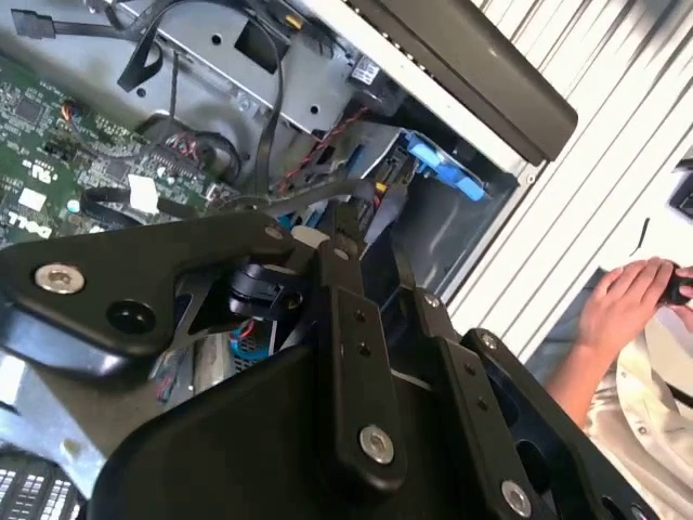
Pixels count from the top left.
Prompt: Estimate depth: the surface at column 221, row 125.
A: 65.3 cm B: 136.2 cm C: 15.0 cm D: 31.3 cm
Response: D: 31.3 cm

Prompt: Along the viewing direction, how far away is the surface at column 217, row 198?
A: 50.8 cm B: 31.9 cm
Response: B: 31.9 cm

Prompt: How big is the depth gap between the surface at column 173, row 247 and the surface at column 43, row 363?
A: 5.1 cm B: 11.2 cm C: 2.4 cm D: 1.1 cm
Response: C: 2.4 cm

Prompt: How far is the surface at column 566, row 130 from where the picture was taken?
A: 109.5 cm B: 63.2 cm C: 21.1 cm D: 36.5 cm
Response: C: 21.1 cm

Prompt: closer one? the surface at column 502, row 63 / the surface at column 541, row 288
A: the surface at column 541, row 288 B: the surface at column 502, row 63
Response: B: the surface at column 502, row 63

